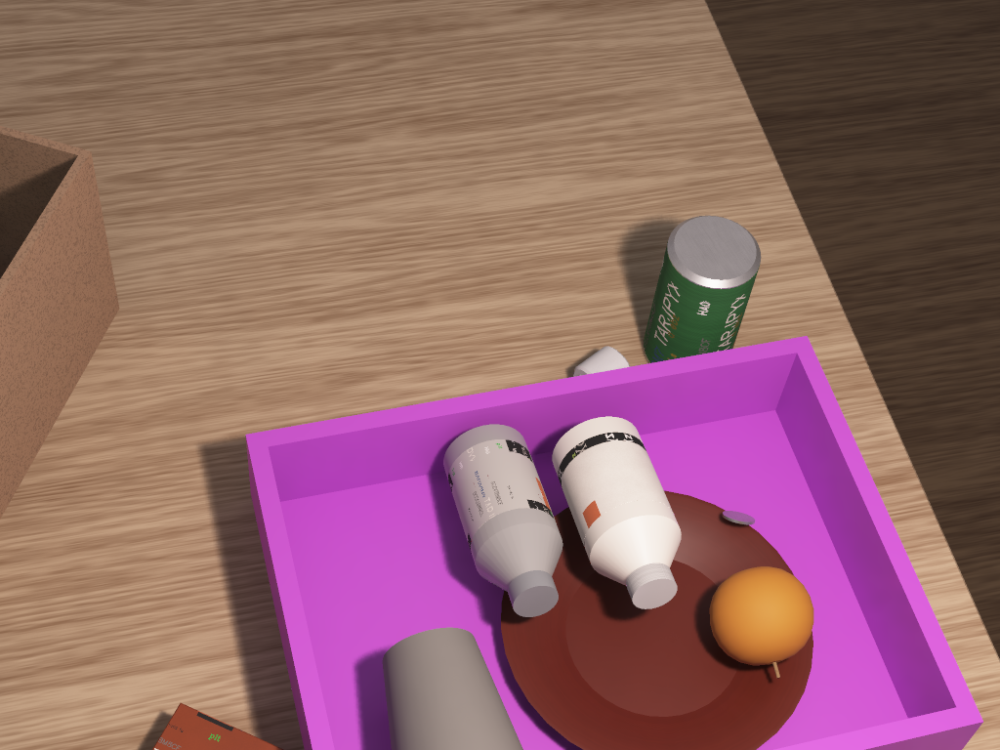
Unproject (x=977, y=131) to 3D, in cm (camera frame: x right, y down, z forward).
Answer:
(77.5, -39.6, 268.0)

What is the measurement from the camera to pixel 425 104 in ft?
4.521

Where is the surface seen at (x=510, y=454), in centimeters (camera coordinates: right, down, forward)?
(0.7, 5.3, 110.0)

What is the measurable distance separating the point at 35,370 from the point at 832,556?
0.560 m

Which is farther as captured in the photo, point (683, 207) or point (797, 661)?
point (683, 207)

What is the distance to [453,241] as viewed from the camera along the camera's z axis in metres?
1.294

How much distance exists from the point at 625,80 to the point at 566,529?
18.15 inches

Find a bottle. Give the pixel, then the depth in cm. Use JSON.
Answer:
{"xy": [506, 515], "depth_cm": 105.9}

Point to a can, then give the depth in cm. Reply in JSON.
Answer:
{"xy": [701, 289], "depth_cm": 113.7}

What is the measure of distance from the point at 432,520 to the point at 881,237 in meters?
1.556

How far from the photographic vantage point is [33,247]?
1.047m

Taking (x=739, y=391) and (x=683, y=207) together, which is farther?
(x=683, y=207)

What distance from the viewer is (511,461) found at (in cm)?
109.5

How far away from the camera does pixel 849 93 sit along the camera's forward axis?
2709 mm

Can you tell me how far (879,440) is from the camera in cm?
121.4

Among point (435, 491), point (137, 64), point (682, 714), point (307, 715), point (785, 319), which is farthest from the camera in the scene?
point (137, 64)

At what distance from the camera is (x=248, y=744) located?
101.1 centimetres

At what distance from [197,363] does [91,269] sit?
10.7 centimetres

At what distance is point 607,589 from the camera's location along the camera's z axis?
3.666 feet
